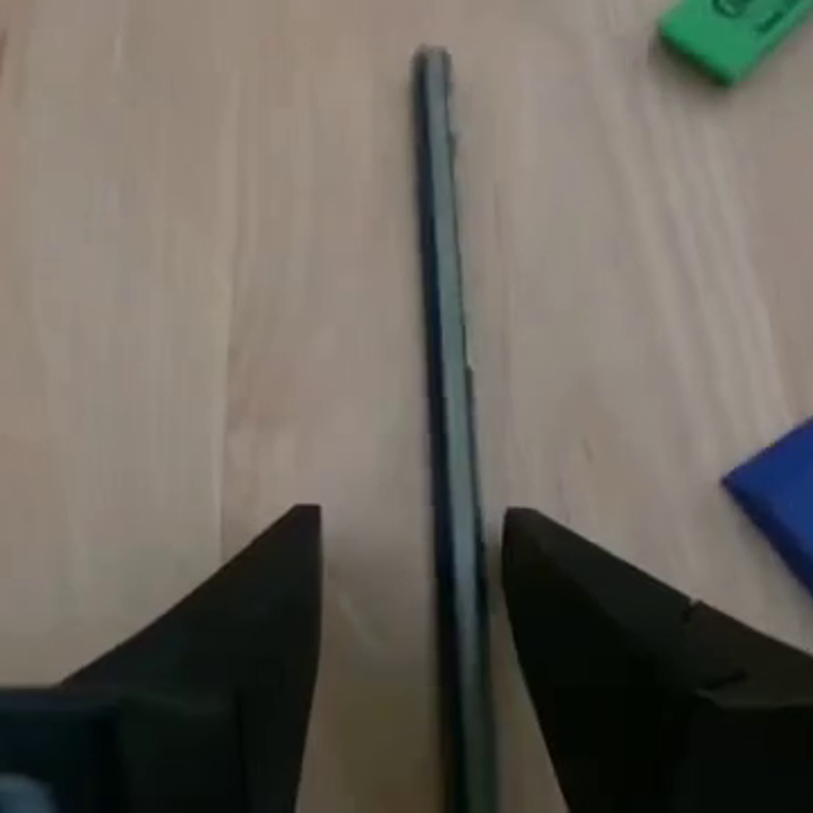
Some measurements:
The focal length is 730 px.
Fingertips to the green eraser: how far? Use metres. 0.114 meters in a straight line.
